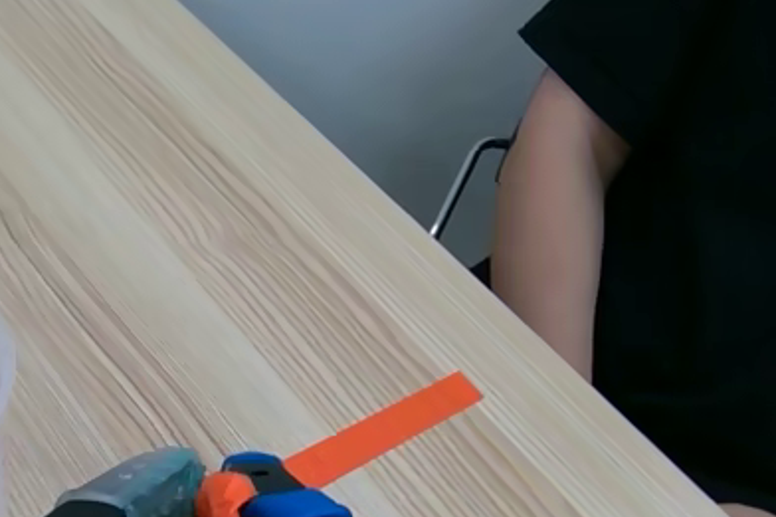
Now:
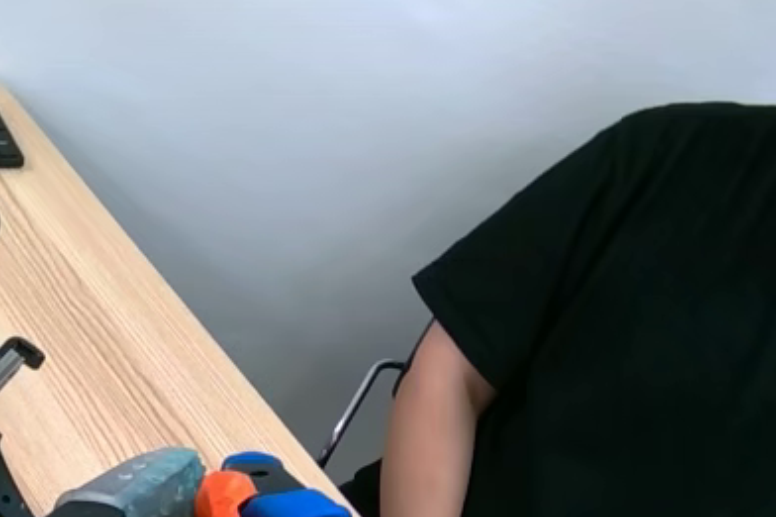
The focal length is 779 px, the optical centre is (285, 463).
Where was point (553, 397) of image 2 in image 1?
[715, 131]
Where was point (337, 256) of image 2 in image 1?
[419, 21]
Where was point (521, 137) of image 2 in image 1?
out of view
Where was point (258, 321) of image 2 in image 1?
[330, 120]
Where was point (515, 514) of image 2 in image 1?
[667, 289]
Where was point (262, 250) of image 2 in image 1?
[329, 25]
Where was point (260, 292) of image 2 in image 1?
[330, 81]
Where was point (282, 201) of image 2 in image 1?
out of view
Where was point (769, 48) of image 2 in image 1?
out of view
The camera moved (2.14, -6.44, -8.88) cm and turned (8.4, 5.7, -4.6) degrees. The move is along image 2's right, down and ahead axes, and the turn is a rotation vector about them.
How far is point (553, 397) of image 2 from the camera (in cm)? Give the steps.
In image 1: (715, 131)
Lens distortion: too large to triangulate
Estimated depth ≈ 64.9 cm
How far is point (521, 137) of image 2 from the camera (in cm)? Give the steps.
In image 1: out of view, so can't triangulate
Estimated depth ≈ 78.3 cm
